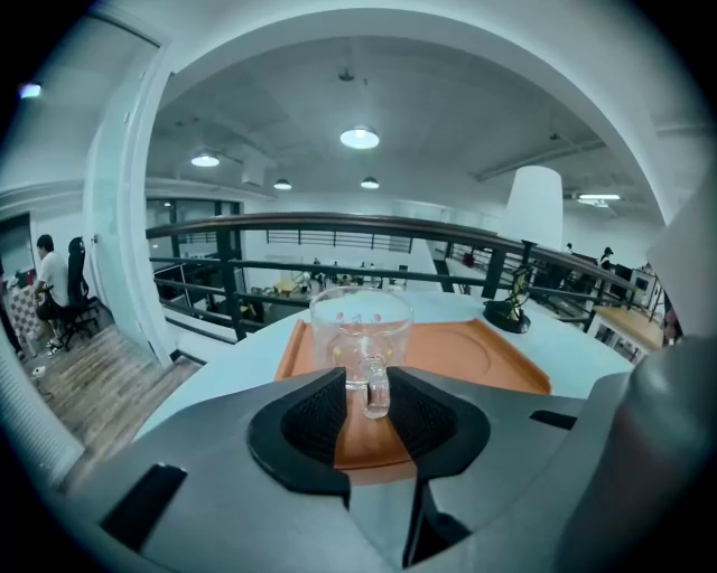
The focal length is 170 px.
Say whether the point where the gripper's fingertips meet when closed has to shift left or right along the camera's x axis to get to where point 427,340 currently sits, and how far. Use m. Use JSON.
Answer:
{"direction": "right", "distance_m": 0.063}

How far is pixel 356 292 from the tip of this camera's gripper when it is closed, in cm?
5.8

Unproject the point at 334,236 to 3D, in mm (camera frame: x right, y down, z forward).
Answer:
(-1030, -1721, 5807)

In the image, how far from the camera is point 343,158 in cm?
425.8

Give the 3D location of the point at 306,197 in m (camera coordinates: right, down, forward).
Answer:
(-2.022, -3.113, 5.442)

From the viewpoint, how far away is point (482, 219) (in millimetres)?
5368

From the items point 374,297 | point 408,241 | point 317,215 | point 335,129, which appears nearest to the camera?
point 374,297

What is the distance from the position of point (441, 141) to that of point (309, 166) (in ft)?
12.414

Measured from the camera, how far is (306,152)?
3.849m

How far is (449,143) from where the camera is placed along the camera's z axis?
3.106m

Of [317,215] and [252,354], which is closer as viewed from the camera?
[252,354]

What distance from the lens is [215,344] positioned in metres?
0.982

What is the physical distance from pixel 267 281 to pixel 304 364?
22.380 feet

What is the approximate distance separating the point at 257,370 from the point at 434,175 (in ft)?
19.640

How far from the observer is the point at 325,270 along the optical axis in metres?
0.717

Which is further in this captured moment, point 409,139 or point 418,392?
point 409,139

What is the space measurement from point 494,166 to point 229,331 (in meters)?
6.529

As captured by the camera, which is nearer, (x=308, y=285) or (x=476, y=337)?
(x=476, y=337)

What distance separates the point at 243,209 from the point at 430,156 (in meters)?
5.961

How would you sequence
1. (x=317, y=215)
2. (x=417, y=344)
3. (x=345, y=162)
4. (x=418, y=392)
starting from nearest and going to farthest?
(x=418, y=392)
(x=417, y=344)
(x=317, y=215)
(x=345, y=162)

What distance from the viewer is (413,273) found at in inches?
27.71

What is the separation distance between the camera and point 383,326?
137 mm

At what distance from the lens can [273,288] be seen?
6122mm

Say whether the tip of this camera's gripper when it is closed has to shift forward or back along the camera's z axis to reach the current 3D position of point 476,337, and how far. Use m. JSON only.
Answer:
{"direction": "forward", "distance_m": 0.076}

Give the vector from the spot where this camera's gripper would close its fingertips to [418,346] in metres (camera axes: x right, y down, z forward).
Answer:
(0.050, 0.011, 0.059)

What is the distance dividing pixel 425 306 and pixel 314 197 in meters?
6.213

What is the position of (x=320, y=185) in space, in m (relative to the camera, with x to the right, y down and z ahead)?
(-1.399, -3.293, 5.010)
